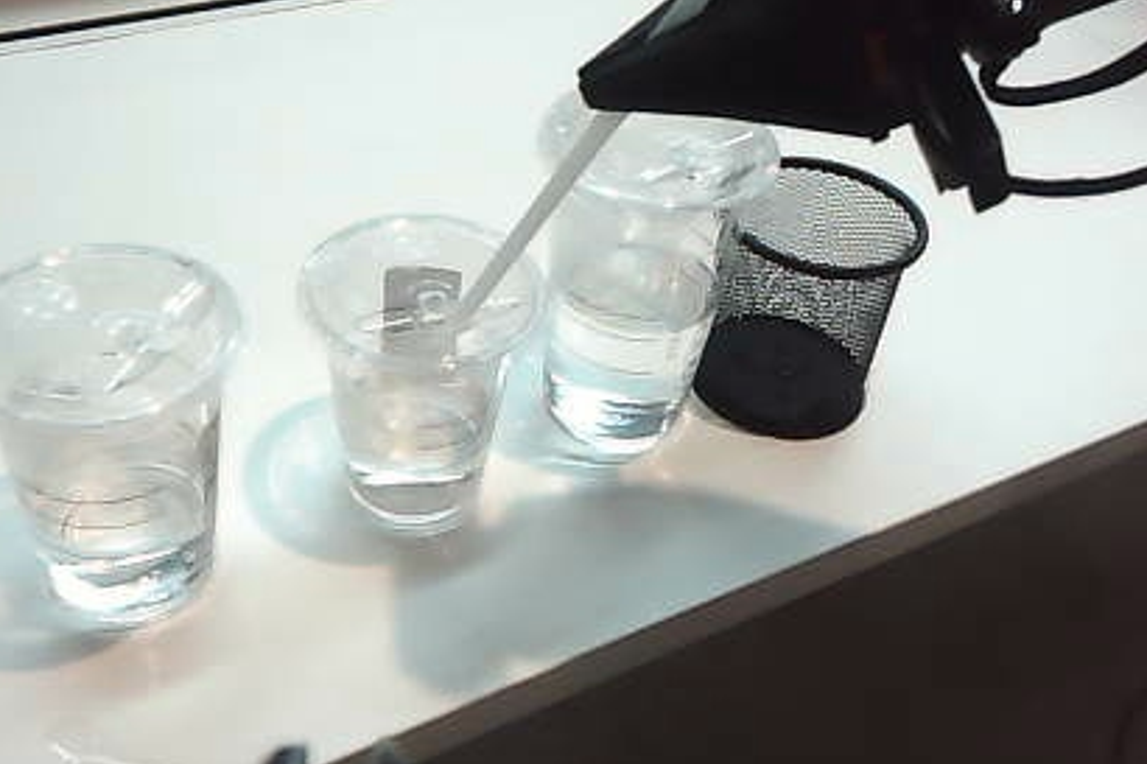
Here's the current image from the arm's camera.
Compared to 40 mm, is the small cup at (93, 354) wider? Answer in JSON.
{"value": true}

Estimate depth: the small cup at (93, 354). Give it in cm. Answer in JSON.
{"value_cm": 42}

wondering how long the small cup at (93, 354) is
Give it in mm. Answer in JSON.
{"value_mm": 138}

